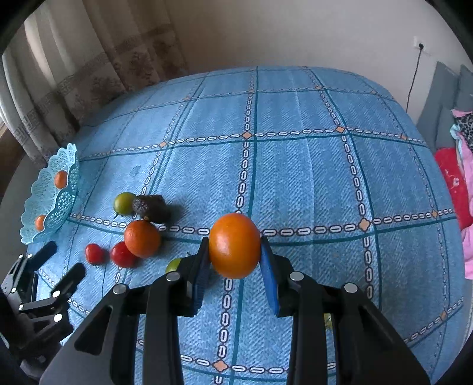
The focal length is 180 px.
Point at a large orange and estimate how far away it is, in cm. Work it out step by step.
Location: (235, 242)
Endpoints: (209, 245), (260, 245)
Span in pixels = 260 - 209 = 51 px
Real span ≈ 3.1 cm
Depth = focal length * real span / span in pixels = 180 * 3.1 / 51 = 10.9 cm
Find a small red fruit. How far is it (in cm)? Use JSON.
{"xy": [122, 257], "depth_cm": 15.2}
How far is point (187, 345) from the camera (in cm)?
11.8
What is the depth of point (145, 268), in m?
0.162
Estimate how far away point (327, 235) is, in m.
0.148
